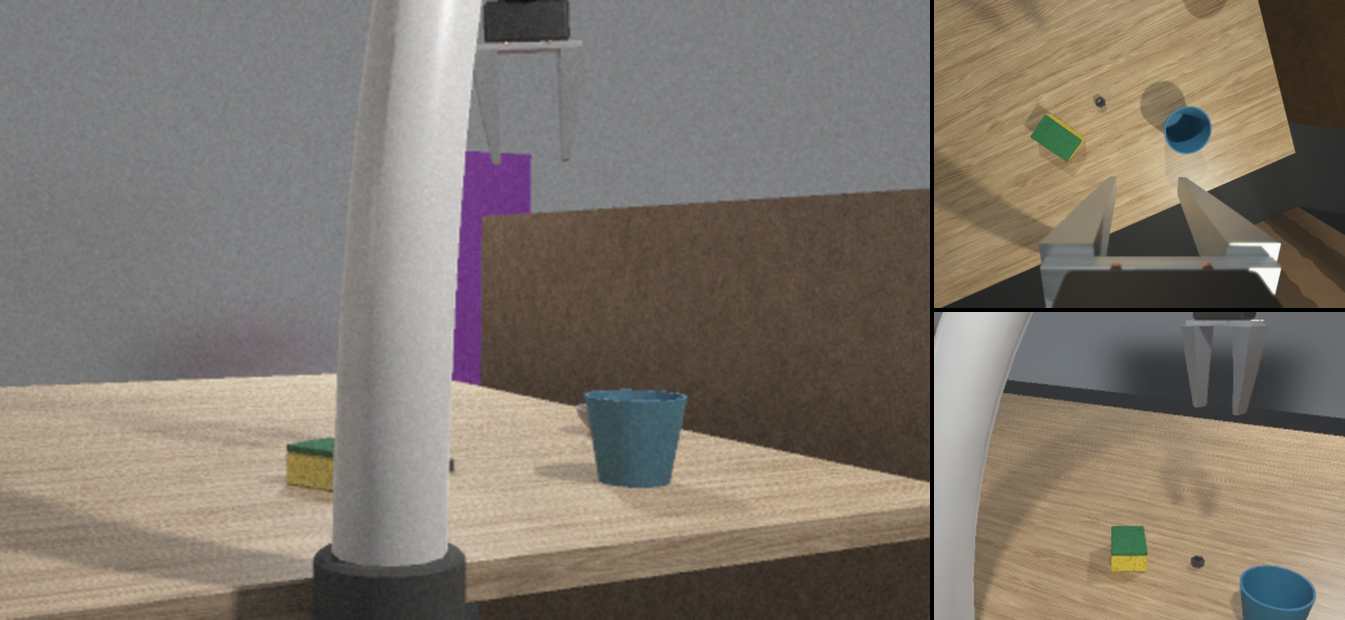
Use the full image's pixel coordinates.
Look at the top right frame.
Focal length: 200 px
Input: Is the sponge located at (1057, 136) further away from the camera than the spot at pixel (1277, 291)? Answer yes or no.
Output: No
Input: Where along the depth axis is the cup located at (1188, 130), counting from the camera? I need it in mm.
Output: Close to 439 mm.
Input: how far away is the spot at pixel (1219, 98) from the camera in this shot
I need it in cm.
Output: The camera is 43.0 cm from the spot at pixel (1219, 98).
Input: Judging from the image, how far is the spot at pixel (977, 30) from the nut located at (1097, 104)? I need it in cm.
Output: Somewhere around 25.3 cm.
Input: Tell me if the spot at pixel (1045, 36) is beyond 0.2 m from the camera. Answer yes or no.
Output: Yes
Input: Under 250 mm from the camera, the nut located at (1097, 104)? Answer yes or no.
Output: No
